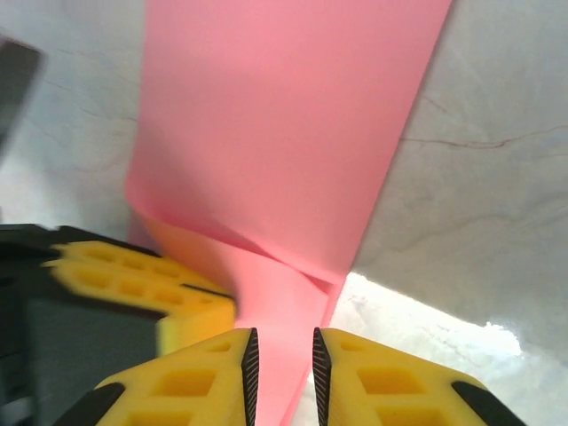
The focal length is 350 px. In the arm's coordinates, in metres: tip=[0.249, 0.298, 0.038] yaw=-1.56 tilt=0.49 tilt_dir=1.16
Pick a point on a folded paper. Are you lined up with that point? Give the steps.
Folded paper: pixel (284, 133)
Going straight down, the gripper lands at: (324, 294)
Offset right in the picture ≈ -0.013 m
Offset up in the picture ≈ 0.054 m
Picture right, in the arm's axes = (cos(yaw), sin(yaw)) = (cos(-1.56), sin(-1.56)) = (0.011, -1.000)
Picture up, in the arm's axes = (-sin(yaw), cos(yaw)) = (1.000, 0.011)
Move = offset right × picture right + offset up × picture up = -0.013 × (0.011, -1.000) + 0.054 × (1.000, 0.011) = (0.054, 0.014) m
New position = tip + move = (0.249, 0.298) + (0.054, 0.014) = (0.303, 0.312) m
Length of the move = √(0.054² + 0.014²) = 0.056 m
Lined up (within 0.02 m)? 0.056 ≥ 0.02, so no
